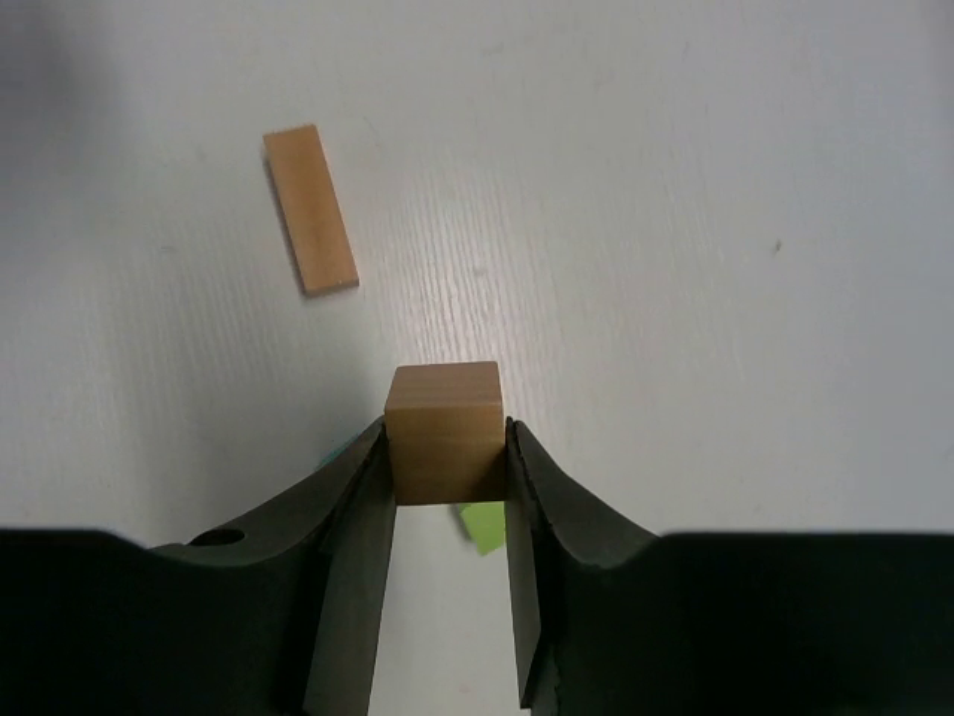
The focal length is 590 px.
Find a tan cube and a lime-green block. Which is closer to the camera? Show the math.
Tan cube: at (444, 409), depth ~ 12.5 cm
Lime-green block: at (485, 522), depth ~ 28.1 cm
Comparison: 12.5 < 28.1
Closer: tan cube
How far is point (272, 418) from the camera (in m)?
0.287
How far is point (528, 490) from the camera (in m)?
0.098
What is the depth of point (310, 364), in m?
0.291
